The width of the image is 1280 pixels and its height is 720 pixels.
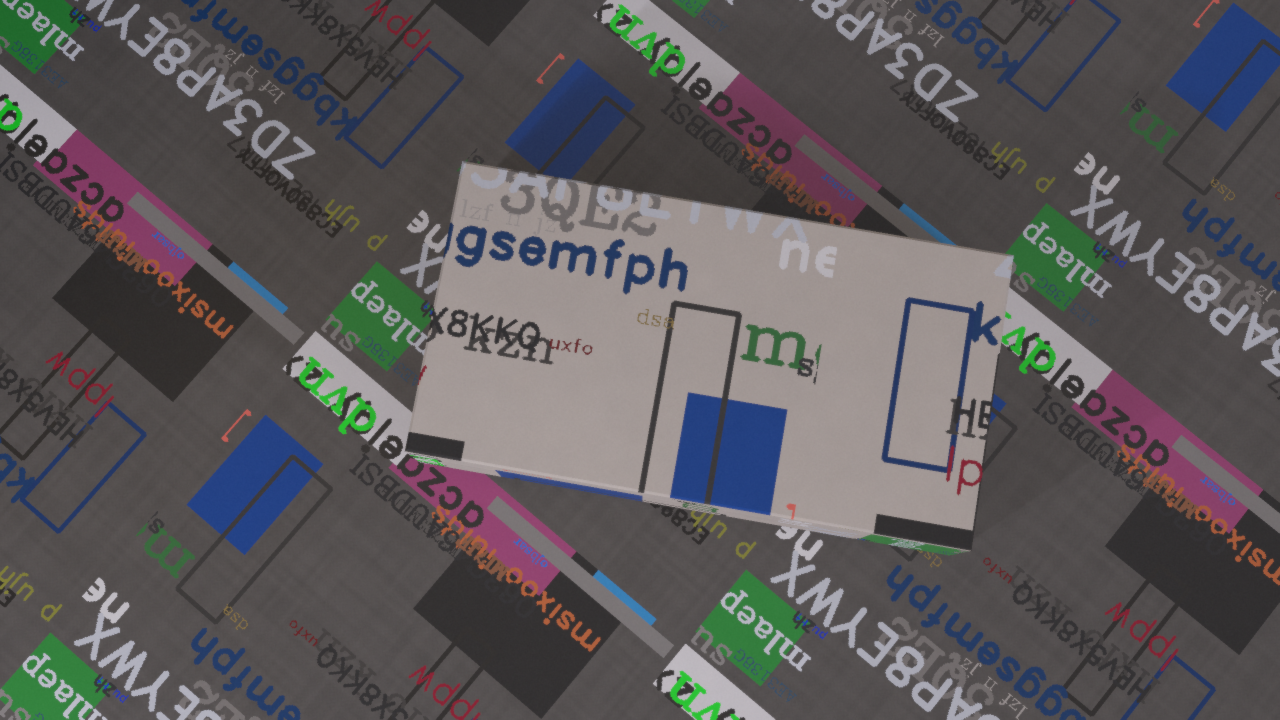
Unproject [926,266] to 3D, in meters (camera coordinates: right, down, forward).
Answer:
(0.088, -0.029, 0.504)

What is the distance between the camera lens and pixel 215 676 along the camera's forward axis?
52.1cm

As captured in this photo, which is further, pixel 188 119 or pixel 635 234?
pixel 188 119

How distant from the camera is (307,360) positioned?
0.537 metres

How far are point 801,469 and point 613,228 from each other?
0.306ft

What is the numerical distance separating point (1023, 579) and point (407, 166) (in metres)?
0.242

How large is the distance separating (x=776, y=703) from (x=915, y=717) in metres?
0.044

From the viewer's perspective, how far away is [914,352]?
0.500 metres

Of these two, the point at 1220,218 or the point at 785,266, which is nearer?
the point at 785,266

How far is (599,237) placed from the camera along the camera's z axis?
50.5cm

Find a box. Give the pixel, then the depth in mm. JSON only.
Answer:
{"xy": [712, 359], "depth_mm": 499}

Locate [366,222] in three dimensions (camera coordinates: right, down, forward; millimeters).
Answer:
(-90, -45, 544)

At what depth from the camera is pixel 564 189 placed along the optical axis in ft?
1.666

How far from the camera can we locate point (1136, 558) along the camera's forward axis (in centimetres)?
52.7

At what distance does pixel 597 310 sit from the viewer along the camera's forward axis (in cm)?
50.2

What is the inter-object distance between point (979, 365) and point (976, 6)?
0.440 ft

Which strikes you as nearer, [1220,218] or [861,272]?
[861,272]

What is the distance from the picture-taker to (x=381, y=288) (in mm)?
540
